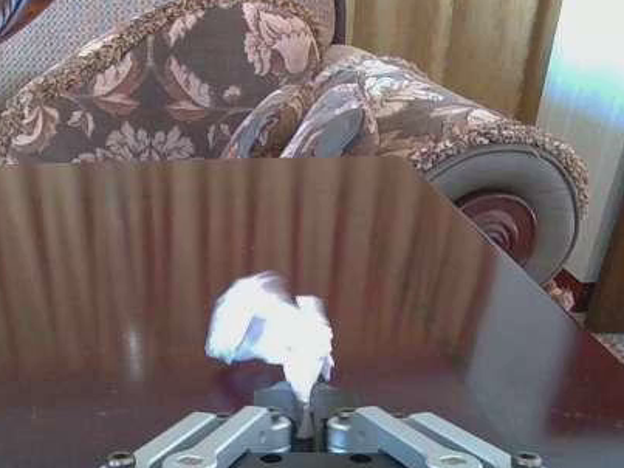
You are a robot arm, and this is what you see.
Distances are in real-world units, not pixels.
distance from point (384, 141) to point (610, 253) - 1.0 m.
closer one (point (610, 253), point (432, 62)) - Point (610, 253).
point (584, 16) to point (250, 25) dist - 1.1 m.
camera-nearest of point (384, 141) and point (584, 16) - Point (384, 141).
point (558, 107) to point (468, 93) dist - 0.5 m.
